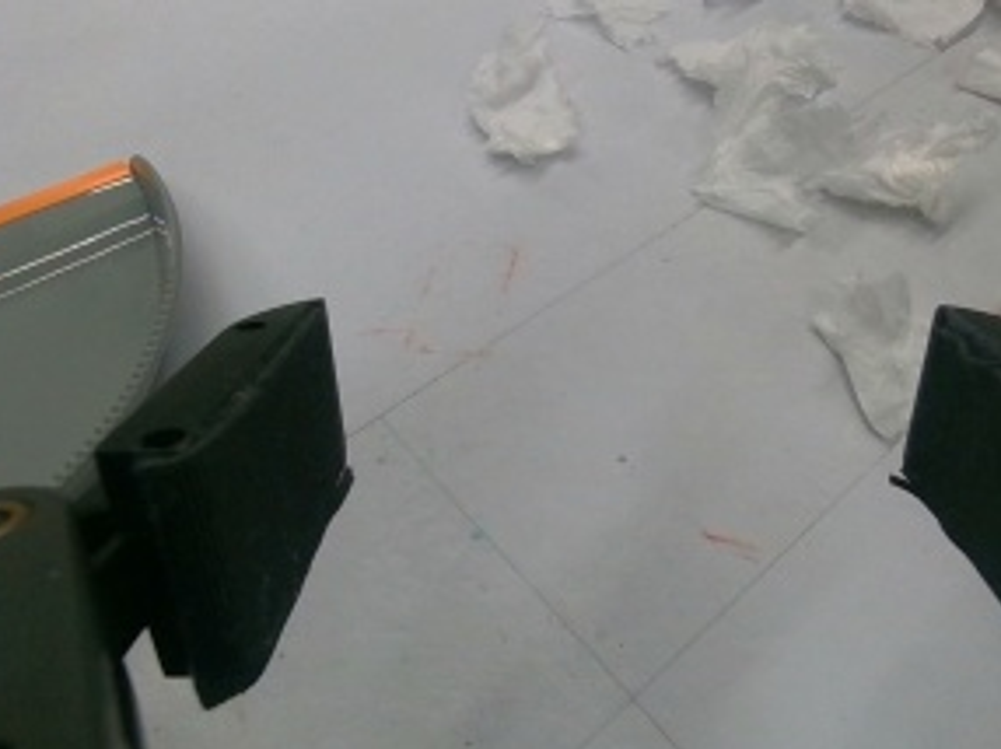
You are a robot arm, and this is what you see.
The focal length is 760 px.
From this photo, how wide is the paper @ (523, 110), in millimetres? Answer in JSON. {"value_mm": 34}
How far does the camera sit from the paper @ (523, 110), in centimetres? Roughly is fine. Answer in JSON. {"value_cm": 26}
